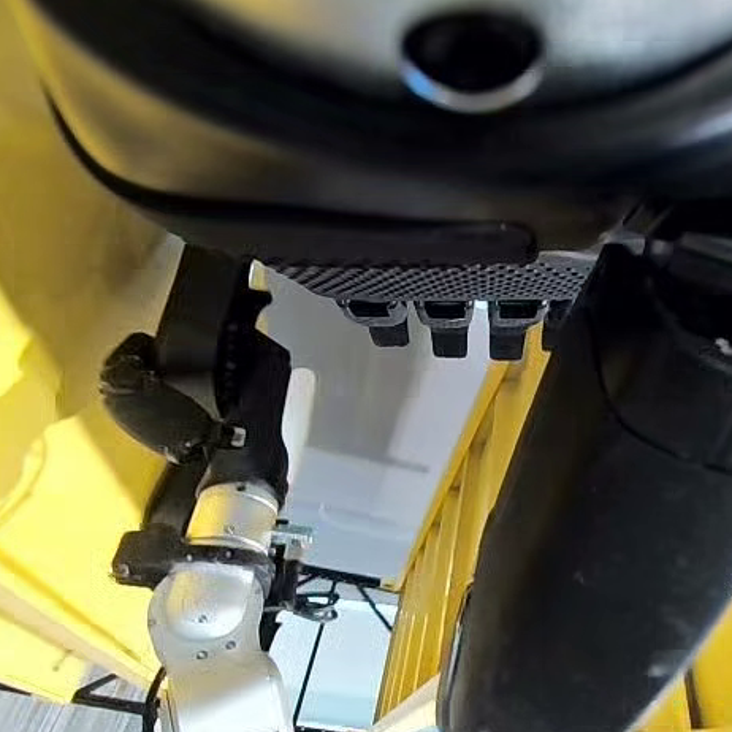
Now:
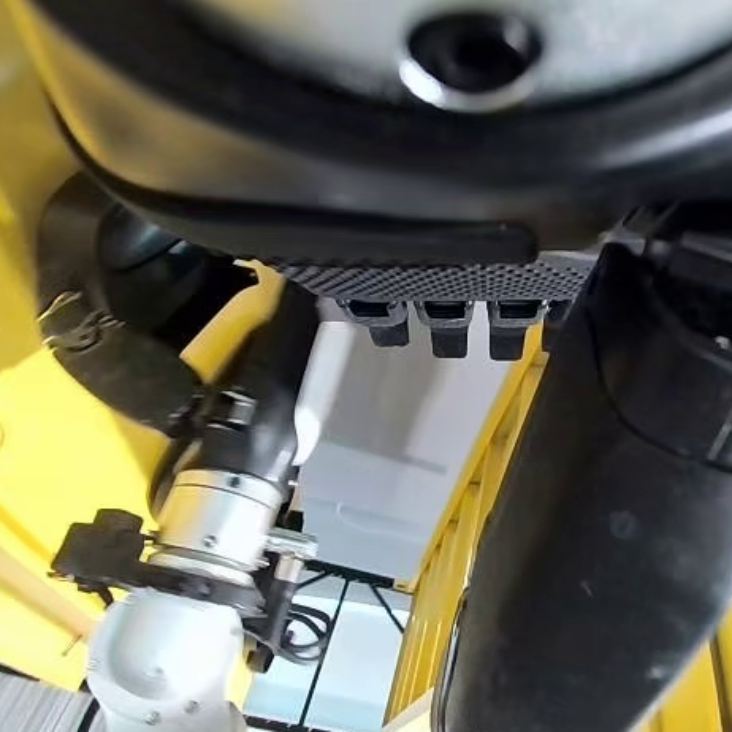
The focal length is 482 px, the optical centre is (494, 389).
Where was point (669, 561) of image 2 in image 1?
on the gripper
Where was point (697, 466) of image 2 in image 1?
on the gripper
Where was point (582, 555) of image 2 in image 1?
on the gripper
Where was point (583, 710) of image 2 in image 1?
on the gripper
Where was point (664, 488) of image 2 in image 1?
on the gripper
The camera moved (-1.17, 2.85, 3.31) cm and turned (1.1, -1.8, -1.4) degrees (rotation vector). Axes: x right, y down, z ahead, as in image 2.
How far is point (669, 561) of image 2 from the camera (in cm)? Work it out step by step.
In image 1: it moves with the camera, so can't triangulate
Estimated depth ≈ 6.8 cm
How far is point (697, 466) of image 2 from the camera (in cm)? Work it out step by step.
In image 1: it moves with the camera, so can't triangulate
Estimated depth ≈ 6.2 cm
